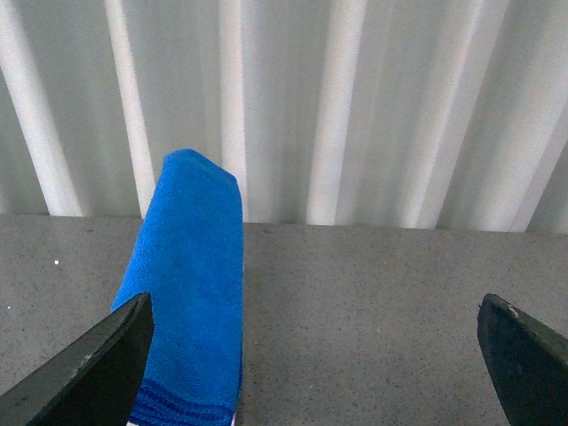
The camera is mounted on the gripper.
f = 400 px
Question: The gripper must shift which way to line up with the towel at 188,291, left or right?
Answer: left

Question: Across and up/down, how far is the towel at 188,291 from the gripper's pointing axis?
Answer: 7.2 cm to the left, 11.8 cm down.

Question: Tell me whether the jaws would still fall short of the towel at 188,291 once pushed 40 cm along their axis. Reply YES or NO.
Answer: NO.

